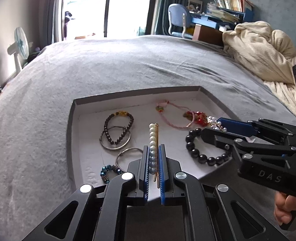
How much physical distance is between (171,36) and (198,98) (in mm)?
826

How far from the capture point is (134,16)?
6.467 ft

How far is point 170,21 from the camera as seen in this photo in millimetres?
1242

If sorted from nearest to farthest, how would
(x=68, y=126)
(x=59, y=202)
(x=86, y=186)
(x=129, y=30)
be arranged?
(x=86, y=186), (x=59, y=202), (x=68, y=126), (x=129, y=30)

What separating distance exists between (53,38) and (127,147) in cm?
245.0

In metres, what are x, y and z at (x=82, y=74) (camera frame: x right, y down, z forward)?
(-0.199, -0.138, 0.359)

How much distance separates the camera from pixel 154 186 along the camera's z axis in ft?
0.51

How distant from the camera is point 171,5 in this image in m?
1.06

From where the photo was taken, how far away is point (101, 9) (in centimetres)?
180.2

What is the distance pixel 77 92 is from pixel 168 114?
0.718ft

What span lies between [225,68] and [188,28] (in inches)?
37.17

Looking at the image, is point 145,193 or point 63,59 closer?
point 145,193

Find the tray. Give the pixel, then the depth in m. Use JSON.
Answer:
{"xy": [71, 129], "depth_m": 0.176}

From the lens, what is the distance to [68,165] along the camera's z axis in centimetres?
12.2

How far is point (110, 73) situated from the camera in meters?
0.38

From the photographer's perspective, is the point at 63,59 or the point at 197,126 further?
the point at 63,59

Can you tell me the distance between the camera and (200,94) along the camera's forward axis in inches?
12.47

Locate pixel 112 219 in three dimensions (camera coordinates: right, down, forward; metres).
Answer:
(-0.016, 0.043, 0.046)

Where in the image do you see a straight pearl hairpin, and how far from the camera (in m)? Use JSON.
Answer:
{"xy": [152, 140], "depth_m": 0.128}
